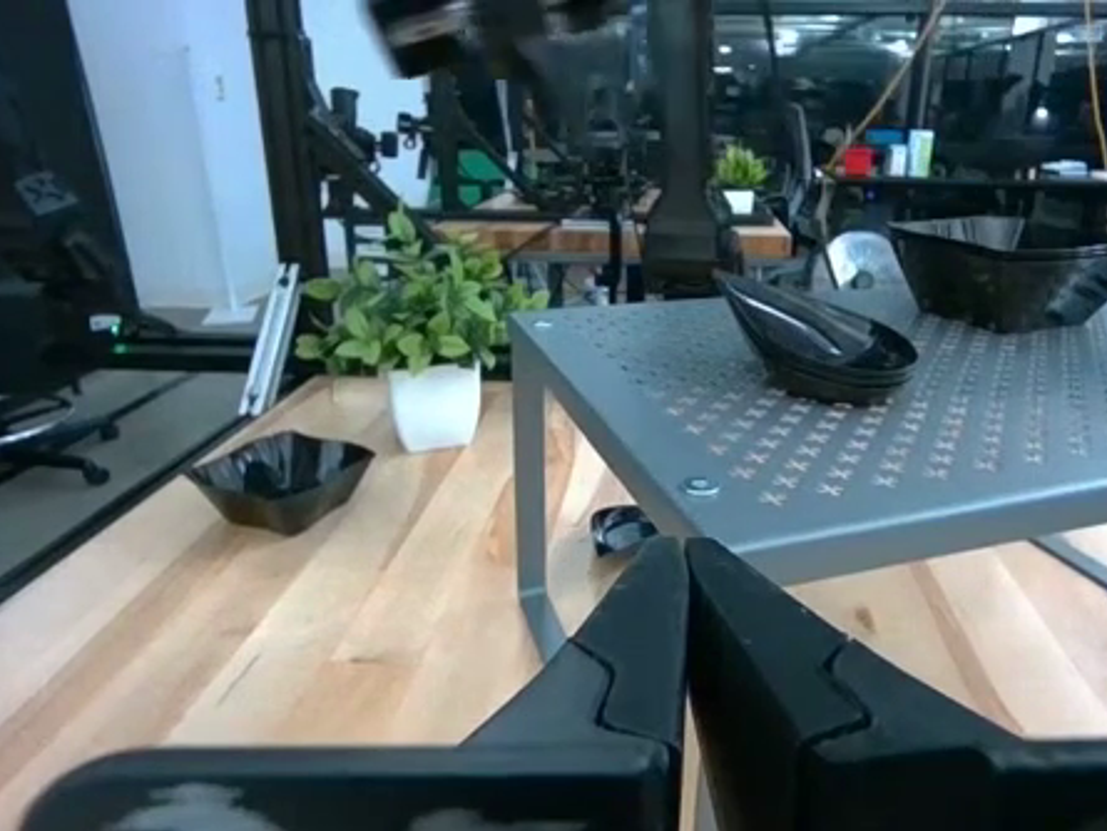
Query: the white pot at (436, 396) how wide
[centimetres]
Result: 6.2 cm
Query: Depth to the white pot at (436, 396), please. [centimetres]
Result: 58.0 cm
